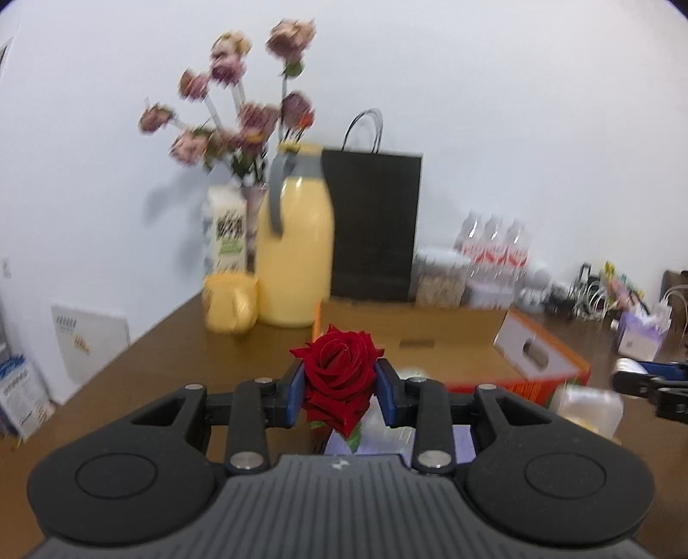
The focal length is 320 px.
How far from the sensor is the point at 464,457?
8.16 inches

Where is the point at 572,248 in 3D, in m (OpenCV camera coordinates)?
(0.669, -0.113, 0.754)

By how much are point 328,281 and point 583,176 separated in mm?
791

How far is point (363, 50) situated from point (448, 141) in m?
0.313

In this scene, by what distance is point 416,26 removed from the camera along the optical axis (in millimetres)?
609

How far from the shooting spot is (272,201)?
0.468 m

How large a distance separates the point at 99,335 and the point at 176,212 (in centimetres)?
54.7

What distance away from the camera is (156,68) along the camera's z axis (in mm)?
648

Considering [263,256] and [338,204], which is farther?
[338,204]

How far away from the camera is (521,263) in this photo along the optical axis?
2.353ft

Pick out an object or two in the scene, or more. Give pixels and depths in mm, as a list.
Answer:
- jar [589, 409]: 242 mm

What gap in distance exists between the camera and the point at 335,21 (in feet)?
2.015

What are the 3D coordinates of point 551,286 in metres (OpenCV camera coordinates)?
(0.580, -0.004, 0.754)

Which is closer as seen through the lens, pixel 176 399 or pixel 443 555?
pixel 443 555

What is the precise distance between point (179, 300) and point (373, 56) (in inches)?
32.78

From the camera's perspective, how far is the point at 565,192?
712 millimetres

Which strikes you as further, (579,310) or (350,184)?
(579,310)

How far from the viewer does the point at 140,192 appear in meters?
0.753
